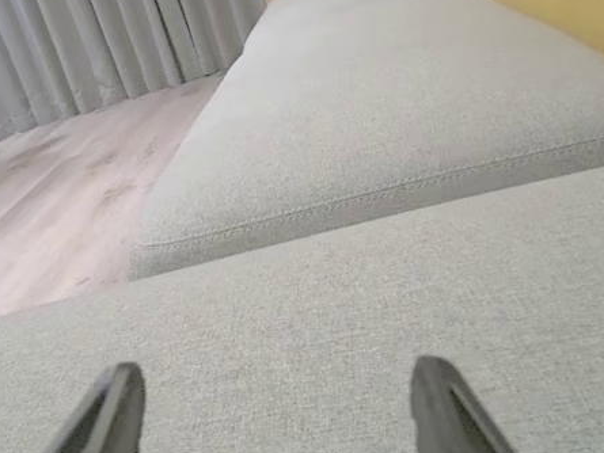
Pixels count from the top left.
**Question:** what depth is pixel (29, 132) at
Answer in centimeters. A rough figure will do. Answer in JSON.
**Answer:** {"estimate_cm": 378}

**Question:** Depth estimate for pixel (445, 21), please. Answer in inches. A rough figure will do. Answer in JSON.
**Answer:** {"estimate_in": 44}

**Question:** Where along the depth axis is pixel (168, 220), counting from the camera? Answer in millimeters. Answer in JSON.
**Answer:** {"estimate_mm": 680}

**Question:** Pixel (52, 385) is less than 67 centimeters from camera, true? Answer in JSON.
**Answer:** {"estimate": true}

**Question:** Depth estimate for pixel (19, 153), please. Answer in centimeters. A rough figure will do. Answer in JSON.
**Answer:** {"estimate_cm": 320}

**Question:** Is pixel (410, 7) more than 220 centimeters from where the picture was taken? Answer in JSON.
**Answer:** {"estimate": false}

